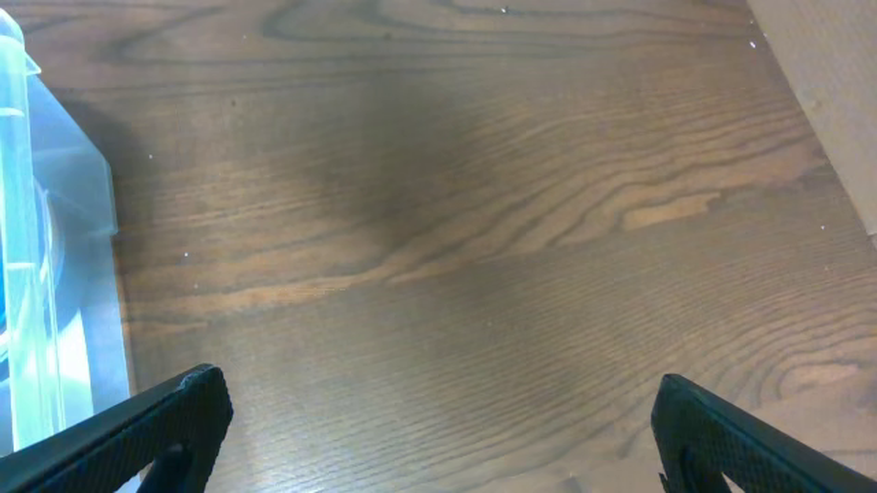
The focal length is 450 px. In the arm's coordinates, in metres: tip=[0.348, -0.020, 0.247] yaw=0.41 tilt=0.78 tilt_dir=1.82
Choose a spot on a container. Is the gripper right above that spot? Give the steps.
Container: pixel (84, 356)
Spot straight below the gripper: (382, 402)
Error right in the picture ≈ -0.207 m
Error up in the picture ≈ 0.028 m
Picture right, in the arm's axes = (cos(yaw), sin(yaw)) = (cos(0.41), sin(0.41)) = (0.917, 0.399)
Picture up, in the arm's axes = (-sin(yaw), cos(yaw)) = (-0.399, 0.917)
Move = error right × picture right + error up × picture up = -0.207 × (0.917, 0.399) + 0.028 × (-0.399, 0.917) = (-0.201, -0.057) m
Goal = tip + move = (0.348, -0.020) + (-0.201, -0.057) = (0.147, -0.077) m
Distance to move = √((-0.201)² + (-0.057)²) = 0.209 m
Lined up (within 0.02 m)? 0.209 ≥ 0.02, so no
